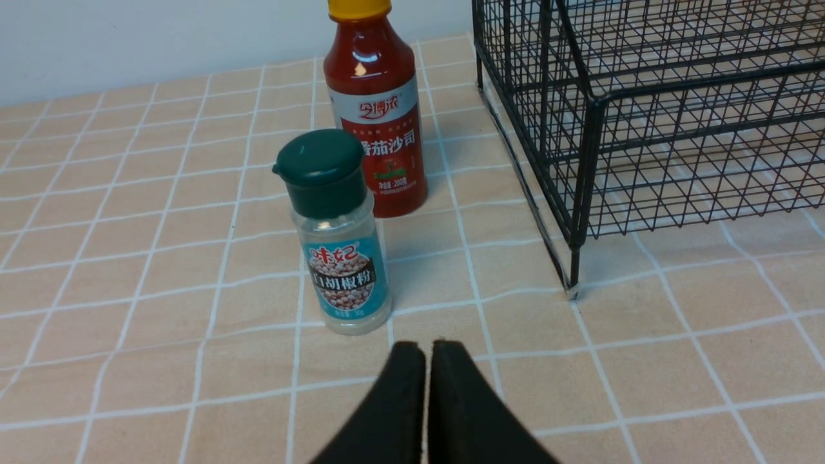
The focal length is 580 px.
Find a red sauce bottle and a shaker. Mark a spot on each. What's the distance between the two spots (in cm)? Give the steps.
Red sauce bottle: at (378, 122), depth ≈ 31.9 cm
Shaker: at (339, 238), depth ≈ 25.3 cm
Offset across the image ≈ 6.5 cm
Depth offset = 31.9 - 25.3 = 6.6 cm
Total distance = sqrt(offset across the image^2 + depth offset^2) = sqrt(6.5^2 + 6.6^2) = 9.3 cm
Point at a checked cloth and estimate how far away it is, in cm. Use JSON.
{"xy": [129, 257], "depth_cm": 36.1}
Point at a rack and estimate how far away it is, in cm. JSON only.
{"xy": [585, 187], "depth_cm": 24.4}
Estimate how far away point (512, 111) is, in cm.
37.9
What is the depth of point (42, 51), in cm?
51.9
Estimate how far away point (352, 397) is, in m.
0.271
